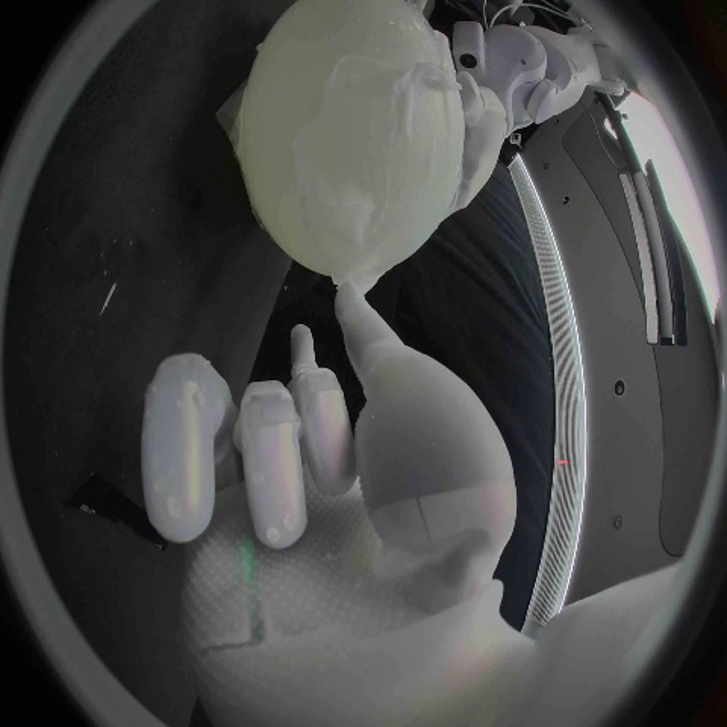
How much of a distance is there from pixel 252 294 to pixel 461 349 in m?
0.852

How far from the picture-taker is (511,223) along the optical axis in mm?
1220

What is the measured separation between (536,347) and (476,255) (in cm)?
64.3

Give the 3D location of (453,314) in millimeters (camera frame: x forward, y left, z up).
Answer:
(859, -437, 177)

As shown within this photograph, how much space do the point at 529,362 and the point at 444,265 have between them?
0.725m

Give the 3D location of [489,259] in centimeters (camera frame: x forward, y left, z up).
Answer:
(101.9, -79.6, 49.7)

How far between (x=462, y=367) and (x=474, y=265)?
49.6 centimetres

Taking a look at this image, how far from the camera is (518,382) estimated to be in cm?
91.9

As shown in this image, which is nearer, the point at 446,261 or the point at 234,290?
the point at 234,290

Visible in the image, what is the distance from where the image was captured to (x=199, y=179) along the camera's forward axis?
0.081 meters

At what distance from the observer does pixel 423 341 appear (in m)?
0.795

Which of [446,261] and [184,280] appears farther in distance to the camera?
[446,261]

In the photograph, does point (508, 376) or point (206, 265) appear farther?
point (508, 376)

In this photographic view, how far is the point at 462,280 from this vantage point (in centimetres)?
91.3

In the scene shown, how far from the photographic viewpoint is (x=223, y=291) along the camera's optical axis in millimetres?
159

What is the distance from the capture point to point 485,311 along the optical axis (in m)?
0.924

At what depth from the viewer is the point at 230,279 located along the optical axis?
0.165 metres
